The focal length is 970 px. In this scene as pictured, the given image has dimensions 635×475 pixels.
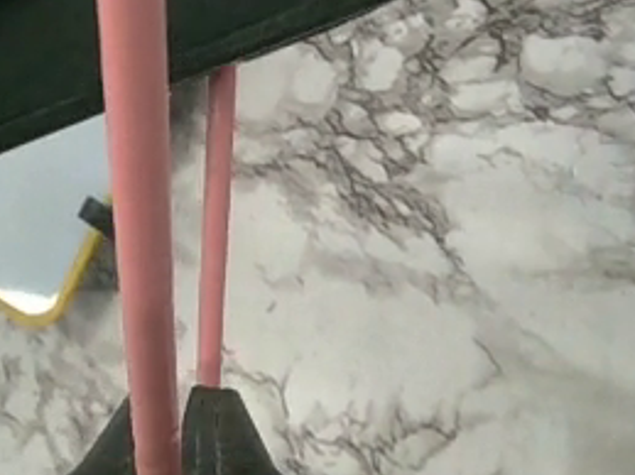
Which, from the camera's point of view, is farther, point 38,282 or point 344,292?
point 38,282

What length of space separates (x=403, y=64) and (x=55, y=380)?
28.1 cm

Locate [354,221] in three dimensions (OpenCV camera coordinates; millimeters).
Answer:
(15, -6, 423)

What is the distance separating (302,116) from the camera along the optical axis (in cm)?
46.7

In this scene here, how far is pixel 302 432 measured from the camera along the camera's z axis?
40.9cm

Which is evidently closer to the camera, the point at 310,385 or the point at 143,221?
the point at 143,221

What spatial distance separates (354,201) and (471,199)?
2.44 inches

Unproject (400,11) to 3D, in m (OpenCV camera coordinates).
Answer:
(0.036, -0.100, 0.441)

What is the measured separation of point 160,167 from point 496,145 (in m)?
0.311

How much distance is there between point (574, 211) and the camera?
0.350 meters

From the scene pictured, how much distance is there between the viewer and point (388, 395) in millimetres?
383

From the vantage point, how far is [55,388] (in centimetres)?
55.7

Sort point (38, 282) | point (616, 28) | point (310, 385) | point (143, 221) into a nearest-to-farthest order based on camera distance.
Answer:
point (143, 221), point (616, 28), point (310, 385), point (38, 282)

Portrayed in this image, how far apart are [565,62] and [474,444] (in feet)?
0.475

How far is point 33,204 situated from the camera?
52.9cm

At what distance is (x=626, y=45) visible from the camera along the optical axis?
0.355m

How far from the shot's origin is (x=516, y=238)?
36.3 cm
